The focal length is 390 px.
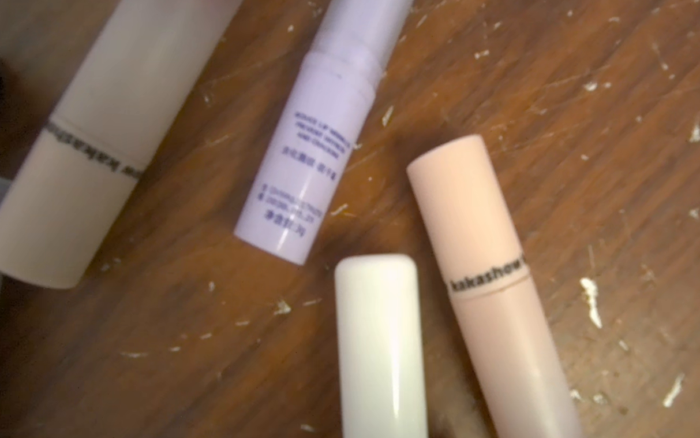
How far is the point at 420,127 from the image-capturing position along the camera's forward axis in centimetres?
10.2

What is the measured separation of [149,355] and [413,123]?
85mm

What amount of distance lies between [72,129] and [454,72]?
0.288 ft

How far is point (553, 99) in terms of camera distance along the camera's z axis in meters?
0.10

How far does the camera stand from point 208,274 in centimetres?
9.9

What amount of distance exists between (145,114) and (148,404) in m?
0.06

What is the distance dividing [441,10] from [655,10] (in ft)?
0.19

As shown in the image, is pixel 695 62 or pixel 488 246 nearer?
pixel 488 246

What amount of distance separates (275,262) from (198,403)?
37 millimetres

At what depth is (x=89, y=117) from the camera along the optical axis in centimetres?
8.6

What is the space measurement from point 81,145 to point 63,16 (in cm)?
4.1

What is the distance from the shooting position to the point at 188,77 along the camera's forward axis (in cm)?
9.3

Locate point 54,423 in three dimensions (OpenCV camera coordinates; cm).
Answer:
(-7.1, 4.7, 9.7)

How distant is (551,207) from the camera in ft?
0.33

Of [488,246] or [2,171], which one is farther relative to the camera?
[2,171]

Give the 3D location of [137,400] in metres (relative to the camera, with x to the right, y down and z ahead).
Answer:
(-0.052, 0.042, 0.097)

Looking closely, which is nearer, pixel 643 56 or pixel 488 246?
pixel 488 246

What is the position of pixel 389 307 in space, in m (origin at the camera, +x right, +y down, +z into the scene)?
(0.009, 0.018, 0.082)

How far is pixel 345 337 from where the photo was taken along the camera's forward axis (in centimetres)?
8.4

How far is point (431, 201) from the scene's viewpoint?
0.09m

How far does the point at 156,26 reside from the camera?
0.291 feet
